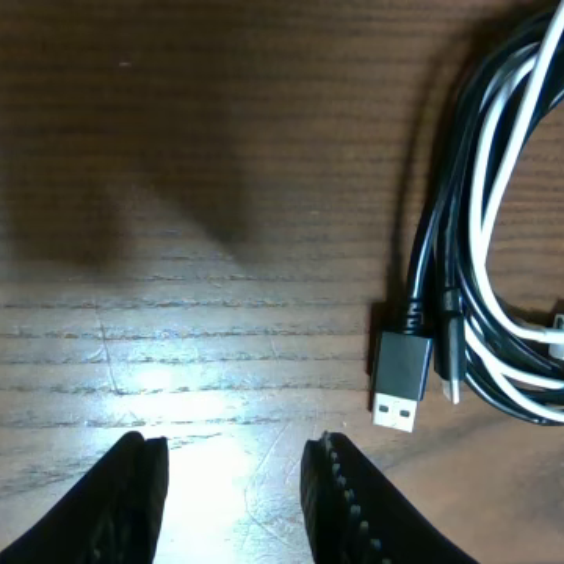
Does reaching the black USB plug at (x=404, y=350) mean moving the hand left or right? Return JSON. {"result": "right"}
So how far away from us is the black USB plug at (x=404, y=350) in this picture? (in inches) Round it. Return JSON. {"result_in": 6}
